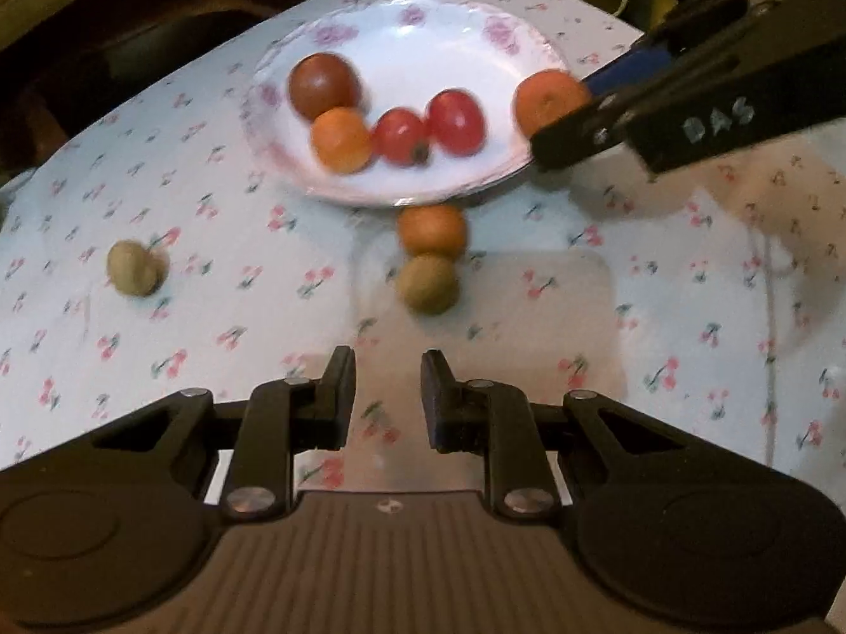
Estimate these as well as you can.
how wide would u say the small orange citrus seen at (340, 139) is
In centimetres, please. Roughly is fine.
Close to 3 cm.
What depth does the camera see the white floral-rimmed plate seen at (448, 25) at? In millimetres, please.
The camera is 287 mm from the white floral-rimmed plate seen at (448, 25).
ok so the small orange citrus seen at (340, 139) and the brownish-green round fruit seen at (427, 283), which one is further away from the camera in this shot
The small orange citrus is further away.
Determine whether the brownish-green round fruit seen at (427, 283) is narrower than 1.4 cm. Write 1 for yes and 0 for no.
0
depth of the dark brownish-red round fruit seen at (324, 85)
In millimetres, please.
Approximately 234 mm.
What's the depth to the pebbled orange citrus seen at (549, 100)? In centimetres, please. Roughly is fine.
I'd estimate 17 cm.
